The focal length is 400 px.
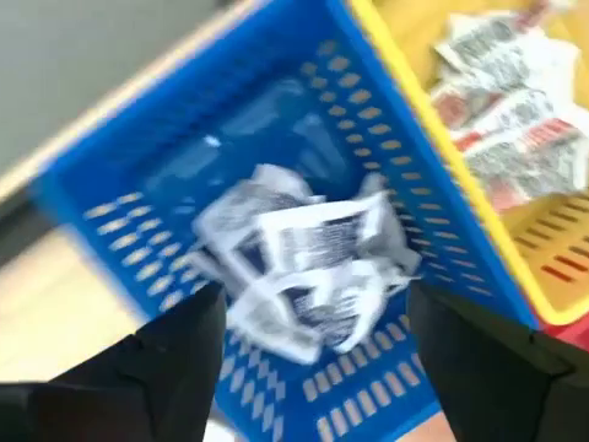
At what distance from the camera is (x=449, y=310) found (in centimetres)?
8.5

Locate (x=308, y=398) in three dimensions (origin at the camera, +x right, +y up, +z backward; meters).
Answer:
(0.006, -0.081, -0.181)

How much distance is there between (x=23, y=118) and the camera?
0.17 m

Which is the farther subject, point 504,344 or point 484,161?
point 484,161

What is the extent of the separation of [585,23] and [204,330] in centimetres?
20.6

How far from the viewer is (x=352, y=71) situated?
0.14 meters

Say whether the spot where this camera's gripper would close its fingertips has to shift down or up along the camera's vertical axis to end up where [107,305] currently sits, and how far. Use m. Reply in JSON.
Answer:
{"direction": "down", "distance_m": 0.019}

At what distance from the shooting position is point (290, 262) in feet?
0.53

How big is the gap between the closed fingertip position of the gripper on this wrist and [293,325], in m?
0.06

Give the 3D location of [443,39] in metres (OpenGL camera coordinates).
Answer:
(0.064, 0.078, -0.174)

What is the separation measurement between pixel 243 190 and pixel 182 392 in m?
0.11

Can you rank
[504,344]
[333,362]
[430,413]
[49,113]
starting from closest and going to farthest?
[504,344] → [430,413] → [49,113] → [333,362]

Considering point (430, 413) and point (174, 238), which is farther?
point (174, 238)

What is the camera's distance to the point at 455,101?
171 mm

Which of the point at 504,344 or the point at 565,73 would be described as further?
the point at 565,73

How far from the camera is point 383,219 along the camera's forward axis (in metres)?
0.18

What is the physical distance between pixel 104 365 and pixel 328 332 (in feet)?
0.38

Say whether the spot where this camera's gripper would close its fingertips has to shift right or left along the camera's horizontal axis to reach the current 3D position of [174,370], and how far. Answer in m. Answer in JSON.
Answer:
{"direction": "left", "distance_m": 0.026}

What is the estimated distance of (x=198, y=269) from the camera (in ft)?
0.57

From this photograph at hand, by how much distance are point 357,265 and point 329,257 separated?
0.01m

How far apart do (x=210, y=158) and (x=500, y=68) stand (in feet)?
0.41

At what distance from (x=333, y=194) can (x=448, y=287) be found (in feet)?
0.22

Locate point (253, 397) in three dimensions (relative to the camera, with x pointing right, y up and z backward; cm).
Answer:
(-1.6, -7.0, -15.7)

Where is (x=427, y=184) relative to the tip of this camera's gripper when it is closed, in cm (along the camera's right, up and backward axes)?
(4.2, 3.3, -3.2)

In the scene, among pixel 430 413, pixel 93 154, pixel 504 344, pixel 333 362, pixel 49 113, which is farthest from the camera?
pixel 333 362

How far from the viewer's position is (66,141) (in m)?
0.17

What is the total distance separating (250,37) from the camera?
124 mm
